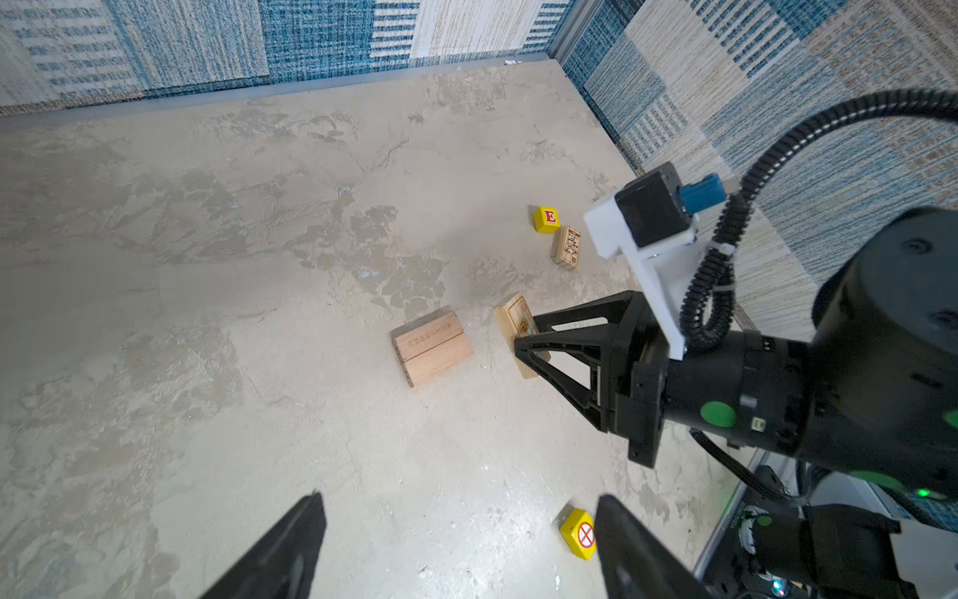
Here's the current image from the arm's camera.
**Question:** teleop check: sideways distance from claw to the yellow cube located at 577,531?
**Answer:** 4.7 inches right

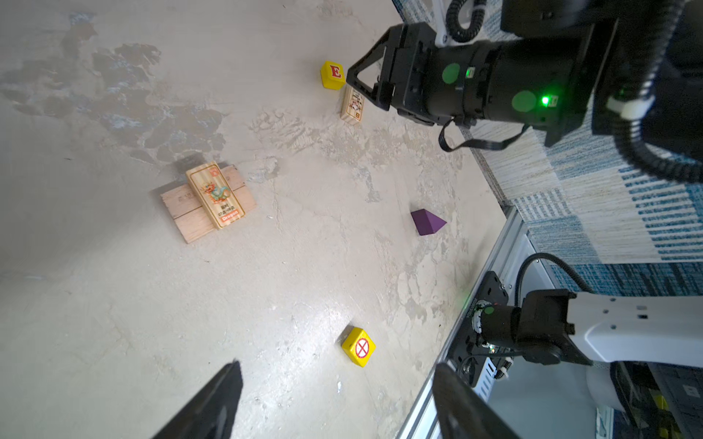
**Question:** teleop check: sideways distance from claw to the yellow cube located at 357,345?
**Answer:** 1.0 inches right

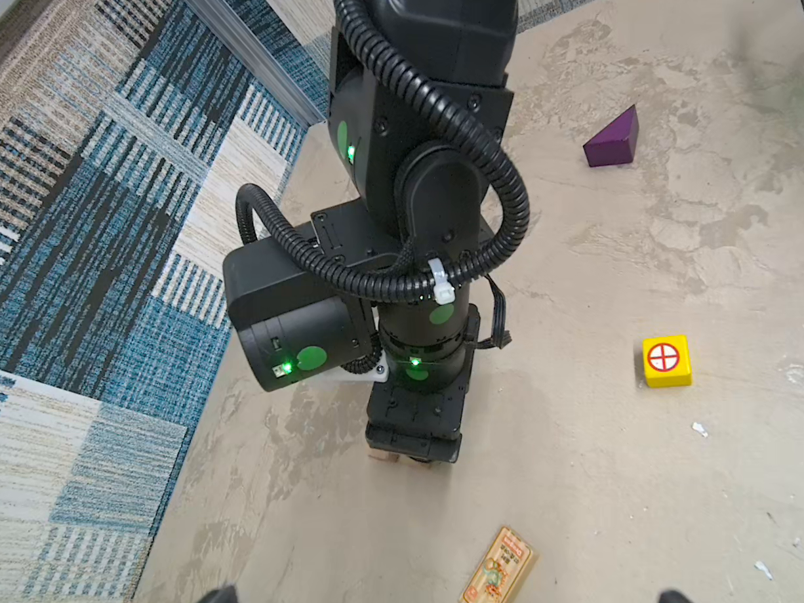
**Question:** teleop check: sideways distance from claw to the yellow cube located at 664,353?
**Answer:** 6.3 inches right

